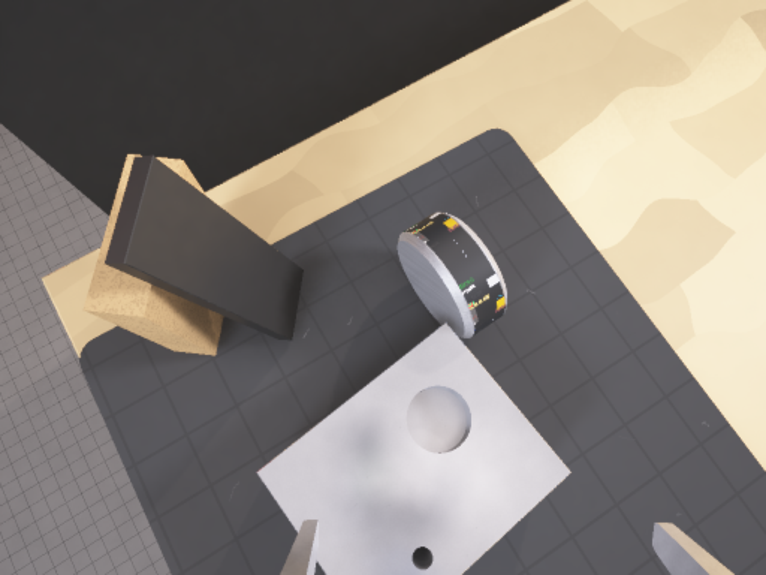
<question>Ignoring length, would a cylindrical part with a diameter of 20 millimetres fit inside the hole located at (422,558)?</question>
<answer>No.</answer>
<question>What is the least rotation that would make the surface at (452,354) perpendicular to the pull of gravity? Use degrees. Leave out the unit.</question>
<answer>0</answer>
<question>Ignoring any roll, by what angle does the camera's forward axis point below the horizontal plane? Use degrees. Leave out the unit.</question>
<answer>73</answer>
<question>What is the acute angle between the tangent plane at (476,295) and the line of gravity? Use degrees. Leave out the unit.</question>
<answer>53</answer>
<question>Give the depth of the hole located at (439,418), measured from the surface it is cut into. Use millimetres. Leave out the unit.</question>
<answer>15</answer>
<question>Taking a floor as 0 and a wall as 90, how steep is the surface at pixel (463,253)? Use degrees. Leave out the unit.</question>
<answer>0</answer>
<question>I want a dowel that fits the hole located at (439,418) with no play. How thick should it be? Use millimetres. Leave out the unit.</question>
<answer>40</answer>
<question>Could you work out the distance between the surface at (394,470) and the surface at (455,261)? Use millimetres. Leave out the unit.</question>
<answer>130</answer>
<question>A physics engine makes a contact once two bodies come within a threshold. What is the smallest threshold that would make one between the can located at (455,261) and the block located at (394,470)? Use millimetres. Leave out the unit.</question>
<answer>6</answer>
